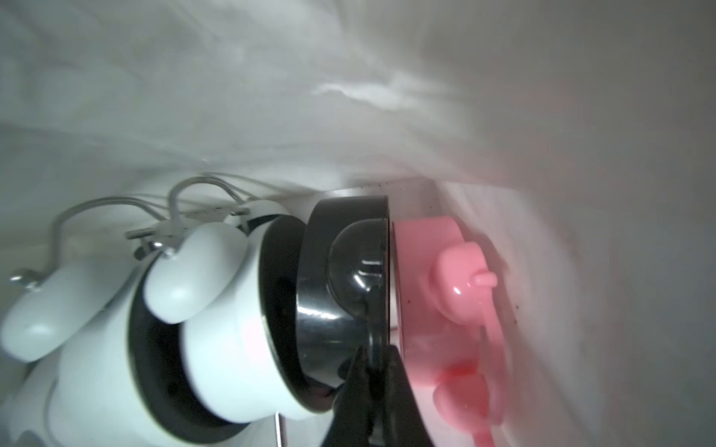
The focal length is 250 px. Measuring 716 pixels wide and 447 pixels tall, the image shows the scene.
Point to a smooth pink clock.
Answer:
[426,309]

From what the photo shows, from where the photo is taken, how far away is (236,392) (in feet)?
0.35

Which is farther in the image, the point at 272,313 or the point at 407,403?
the point at 272,313

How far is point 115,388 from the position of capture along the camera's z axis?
9.7 cm

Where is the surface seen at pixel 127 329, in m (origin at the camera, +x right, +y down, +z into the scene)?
(-0.092, 0.040, 0.095)

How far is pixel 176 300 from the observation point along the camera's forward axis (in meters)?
0.10

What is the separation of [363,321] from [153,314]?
88mm

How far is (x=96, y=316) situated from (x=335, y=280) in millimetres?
100

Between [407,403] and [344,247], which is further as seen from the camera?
[344,247]

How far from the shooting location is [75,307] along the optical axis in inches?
3.71

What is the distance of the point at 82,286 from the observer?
9.4cm

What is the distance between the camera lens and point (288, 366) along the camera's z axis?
10.6 centimetres

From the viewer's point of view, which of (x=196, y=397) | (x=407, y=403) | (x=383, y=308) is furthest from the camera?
(x=196, y=397)

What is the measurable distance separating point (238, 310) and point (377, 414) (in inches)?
2.70

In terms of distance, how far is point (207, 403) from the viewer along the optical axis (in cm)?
11.4

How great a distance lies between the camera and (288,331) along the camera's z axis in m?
0.11

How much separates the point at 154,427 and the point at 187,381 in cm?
1.6

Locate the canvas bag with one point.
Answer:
(349, 97)

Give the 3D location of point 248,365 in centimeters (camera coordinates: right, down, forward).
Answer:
(-5.0, 5.7, 10.4)

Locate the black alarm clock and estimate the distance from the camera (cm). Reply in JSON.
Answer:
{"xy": [340, 294], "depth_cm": 9.8}
